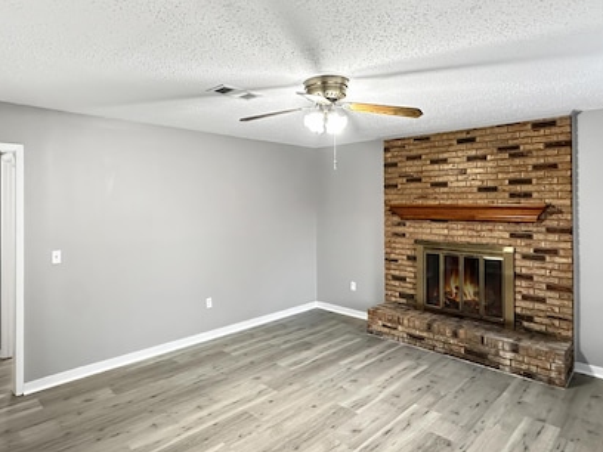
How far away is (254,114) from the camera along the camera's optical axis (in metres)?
3.61

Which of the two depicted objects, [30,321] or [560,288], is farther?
[560,288]

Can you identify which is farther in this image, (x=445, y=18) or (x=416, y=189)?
(x=416, y=189)

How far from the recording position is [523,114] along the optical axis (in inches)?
152

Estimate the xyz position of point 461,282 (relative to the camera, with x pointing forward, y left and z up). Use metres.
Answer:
(4.78, -1.76, -0.60)

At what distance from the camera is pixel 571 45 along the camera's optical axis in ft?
7.11

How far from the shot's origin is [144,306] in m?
4.17

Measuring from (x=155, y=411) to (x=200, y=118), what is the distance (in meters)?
2.56

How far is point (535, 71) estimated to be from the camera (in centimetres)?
260

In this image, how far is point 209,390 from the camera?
3562 mm

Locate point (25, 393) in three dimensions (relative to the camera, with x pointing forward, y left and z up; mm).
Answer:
(3371, 2318, -1385)

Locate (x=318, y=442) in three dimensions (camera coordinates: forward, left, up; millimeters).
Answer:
(2884, -95, -1424)

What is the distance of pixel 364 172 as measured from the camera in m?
5.55

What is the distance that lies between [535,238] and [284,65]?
3.25 metres

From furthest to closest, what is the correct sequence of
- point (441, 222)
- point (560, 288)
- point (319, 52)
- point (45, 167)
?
point (441, 222)
point (560, 288)
point (45, 167)
point (319, 52)

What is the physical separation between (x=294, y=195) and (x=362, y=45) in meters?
3.77

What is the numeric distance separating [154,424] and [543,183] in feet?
13.3

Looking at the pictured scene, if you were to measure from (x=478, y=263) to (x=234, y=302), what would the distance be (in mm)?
2830

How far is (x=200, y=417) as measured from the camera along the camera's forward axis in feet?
10.3

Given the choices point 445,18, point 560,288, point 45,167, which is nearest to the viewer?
point 445,18

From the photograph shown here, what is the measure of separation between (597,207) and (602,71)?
1.71m

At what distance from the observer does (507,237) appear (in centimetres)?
443

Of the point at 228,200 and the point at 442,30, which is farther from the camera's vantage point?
the point at 228,200
